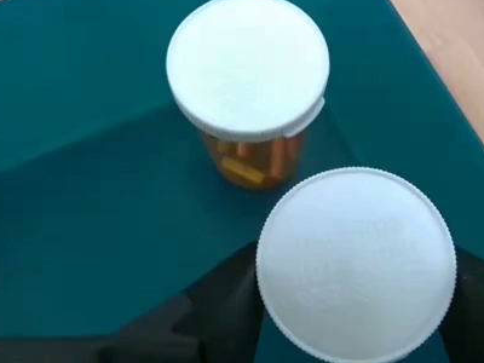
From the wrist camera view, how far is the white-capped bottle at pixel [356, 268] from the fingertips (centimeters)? The fingertips are 2.4 cm from the white-capped bottle at pixel [356, 268].
